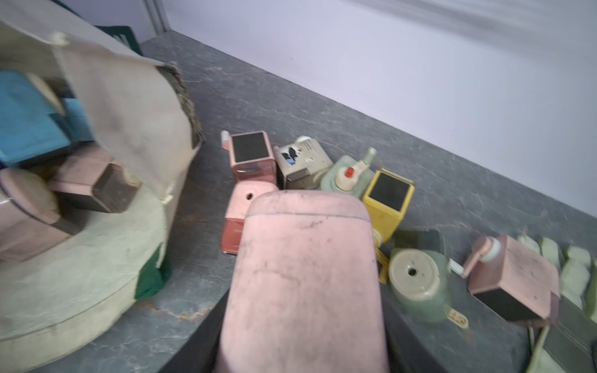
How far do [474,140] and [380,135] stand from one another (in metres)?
0.159

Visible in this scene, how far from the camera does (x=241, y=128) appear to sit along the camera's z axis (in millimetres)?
398

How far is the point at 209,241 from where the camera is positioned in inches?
10.97

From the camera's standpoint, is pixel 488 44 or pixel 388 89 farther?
pixel 388 89

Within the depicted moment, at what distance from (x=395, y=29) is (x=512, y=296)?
1.260ft

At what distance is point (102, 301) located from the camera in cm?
21.1

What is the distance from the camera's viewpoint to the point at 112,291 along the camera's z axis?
21.8 centimetres

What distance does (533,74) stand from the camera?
295 millimetres

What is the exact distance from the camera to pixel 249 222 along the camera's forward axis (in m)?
0.079

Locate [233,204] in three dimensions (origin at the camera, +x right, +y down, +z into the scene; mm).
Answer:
(-74, 24, 236)

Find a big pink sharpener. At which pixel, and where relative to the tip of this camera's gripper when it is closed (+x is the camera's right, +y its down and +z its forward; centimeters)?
(304, 258), offset (0.1, -2.7, -2.6)

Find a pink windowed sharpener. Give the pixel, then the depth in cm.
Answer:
(252, 158), 26.3 cm

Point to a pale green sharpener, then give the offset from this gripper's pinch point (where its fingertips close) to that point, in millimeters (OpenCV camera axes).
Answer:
(349, 181), offset (59, -51, 154)

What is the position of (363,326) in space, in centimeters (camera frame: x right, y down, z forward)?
(2.0, 4.1, 6.3)

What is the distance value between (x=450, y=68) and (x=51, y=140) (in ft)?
1.753

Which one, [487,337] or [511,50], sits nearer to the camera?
[487,337]

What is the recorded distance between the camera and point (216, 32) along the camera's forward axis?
532 mm

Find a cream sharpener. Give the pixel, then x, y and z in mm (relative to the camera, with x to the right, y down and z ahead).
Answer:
[304,162], at (8, -28, 312)

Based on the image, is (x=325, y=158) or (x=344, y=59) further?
(x=344, y=59)

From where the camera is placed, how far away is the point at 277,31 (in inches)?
17.87

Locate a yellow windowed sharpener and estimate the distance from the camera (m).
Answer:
[388, 200], 0.241 m

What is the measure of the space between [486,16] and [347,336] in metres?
0.419
